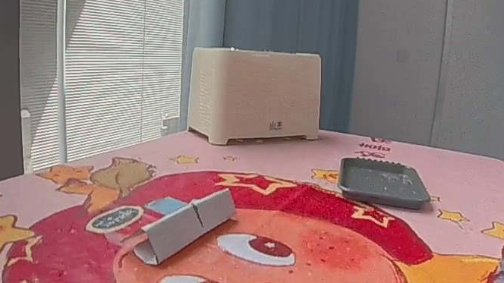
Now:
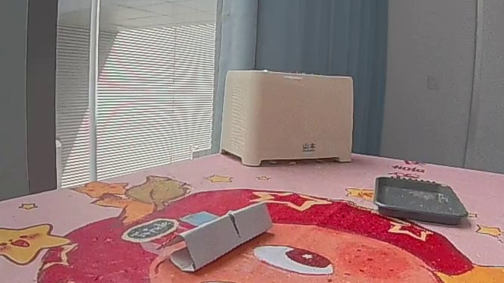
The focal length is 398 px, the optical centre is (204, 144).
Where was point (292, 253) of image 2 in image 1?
[255, 242]
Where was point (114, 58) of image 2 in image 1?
[82, 24]
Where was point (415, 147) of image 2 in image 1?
[382, 121]
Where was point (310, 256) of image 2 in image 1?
[273, 245]
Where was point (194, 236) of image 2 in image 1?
[157, 228]
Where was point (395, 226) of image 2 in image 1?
[358, 211]
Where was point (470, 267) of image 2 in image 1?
[429, 256]
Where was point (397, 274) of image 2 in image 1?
[357, 263]
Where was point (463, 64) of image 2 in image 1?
[433, 38]
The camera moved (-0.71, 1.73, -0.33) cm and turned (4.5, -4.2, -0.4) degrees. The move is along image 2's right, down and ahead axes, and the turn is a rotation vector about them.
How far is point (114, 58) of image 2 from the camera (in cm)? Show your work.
Same point in image 1: (82, 24)
Lens distortion: too large to triangulate
Depth by eye ≈ 102.4 cm
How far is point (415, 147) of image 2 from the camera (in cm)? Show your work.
Same point in image 1: (382, 121)
Lens distortion: too large to triangulate
Depth by eye ≈ 264.9 cm
